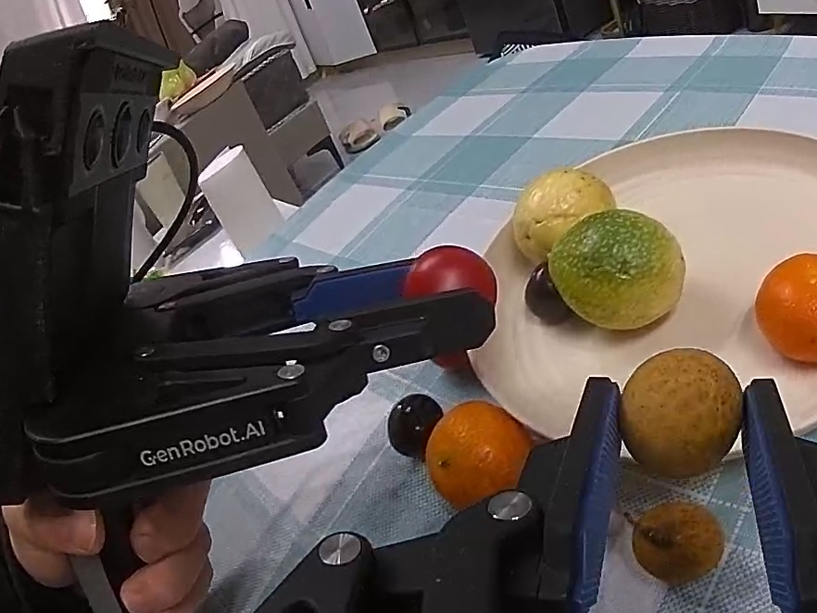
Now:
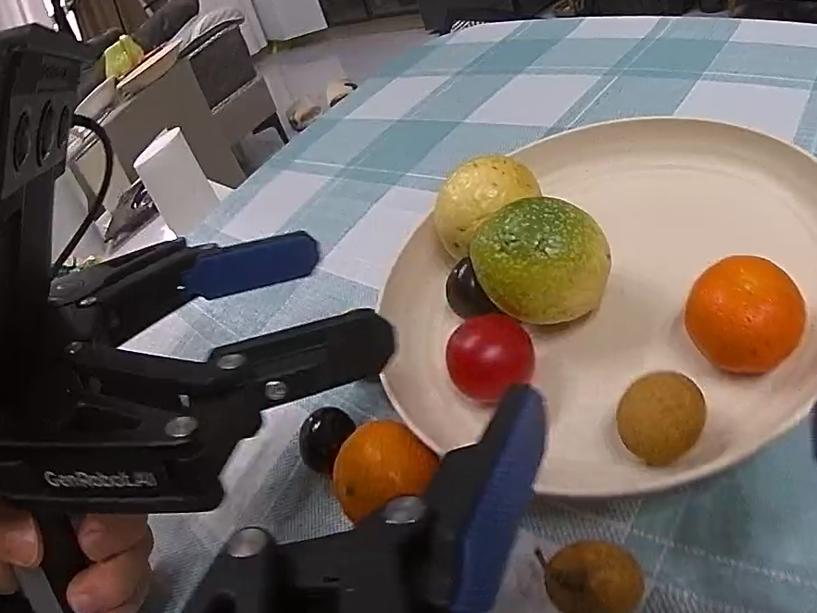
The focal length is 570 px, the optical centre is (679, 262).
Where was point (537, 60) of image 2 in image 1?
[599, 78]
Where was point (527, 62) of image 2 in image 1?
[589, 80]
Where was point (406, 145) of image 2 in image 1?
[477, 159]
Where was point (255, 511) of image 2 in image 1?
[338, 496]
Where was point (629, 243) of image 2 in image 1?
[700, 243]
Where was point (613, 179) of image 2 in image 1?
[682, 185]
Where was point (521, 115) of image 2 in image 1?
[589, 130]
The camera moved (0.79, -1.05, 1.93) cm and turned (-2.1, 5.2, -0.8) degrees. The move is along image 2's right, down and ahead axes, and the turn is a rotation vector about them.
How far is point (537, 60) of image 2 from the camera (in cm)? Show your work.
Match in image 1: (599, 78)
Lens distortion: too large to triangulate
Estimated depth ≈ 43.6 cm
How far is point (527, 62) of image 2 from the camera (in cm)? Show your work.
Match in image 1: (589, 80)
Lens distortion: too large to triangulate
Estimated depth ≈ 43.5 cm
